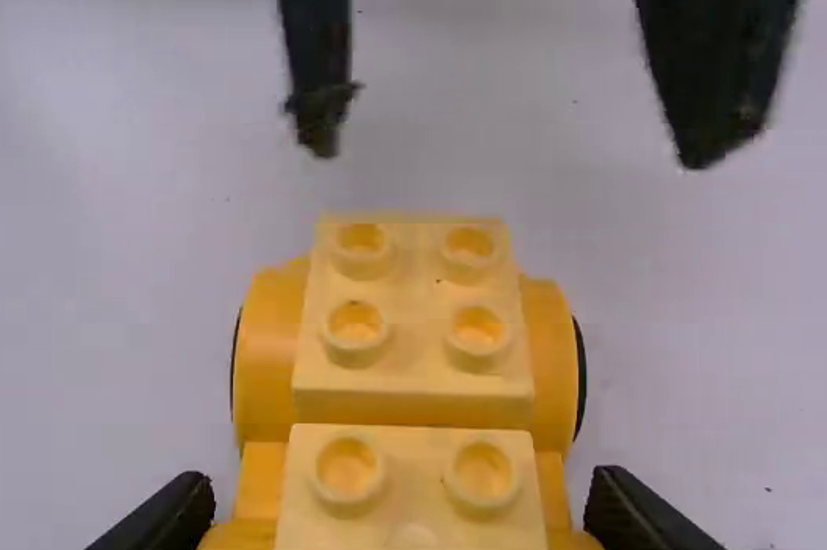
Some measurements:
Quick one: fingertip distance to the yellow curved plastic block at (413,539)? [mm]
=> The fingertips are 26 mm from the yellow curved plastic block at (413,539).
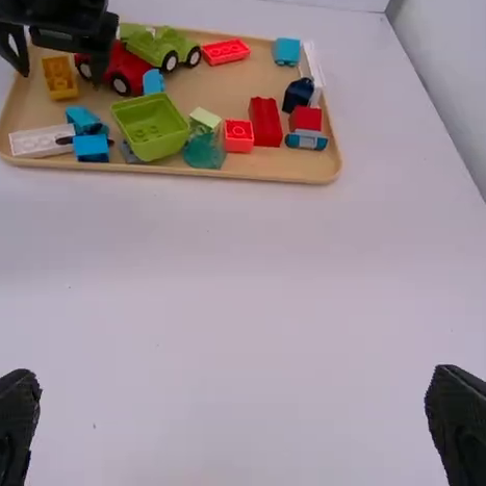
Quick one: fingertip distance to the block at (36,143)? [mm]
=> The fingertips are 402 mm from the block at (36,143).
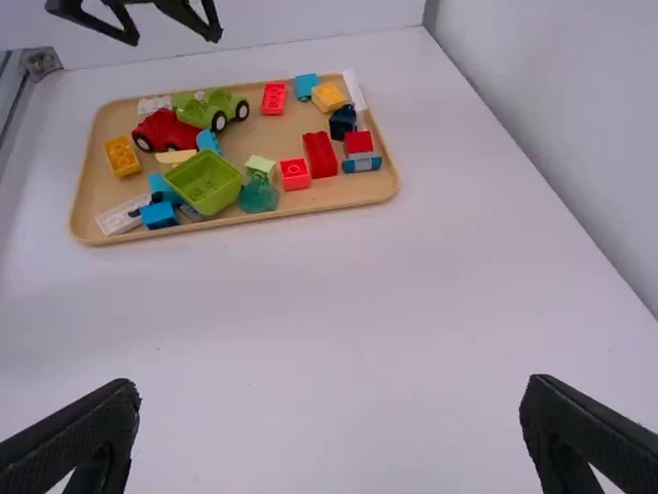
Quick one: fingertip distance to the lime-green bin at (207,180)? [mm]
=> The fingertips are 412 mm from the lime-green bin at (207,180).
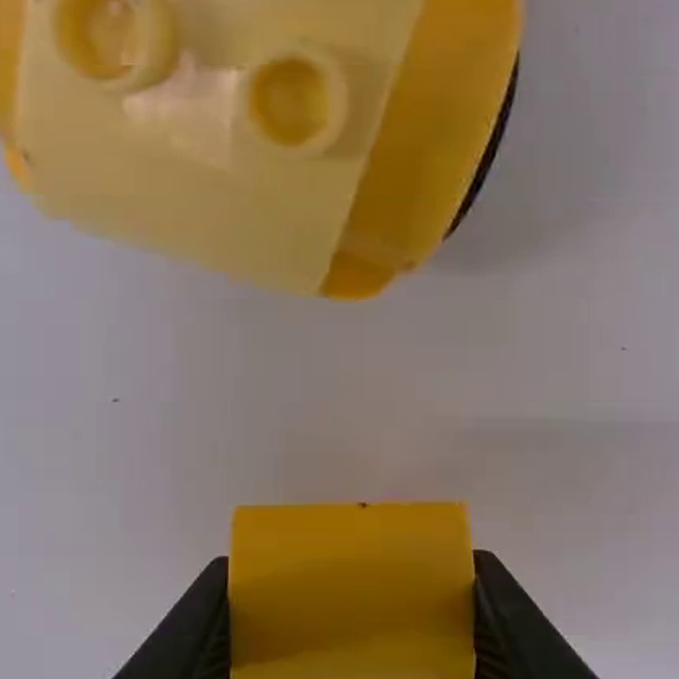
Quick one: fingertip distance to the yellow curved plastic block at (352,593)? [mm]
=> The fingertips are 15 mm from the yellow curved plastic block at (352,593).
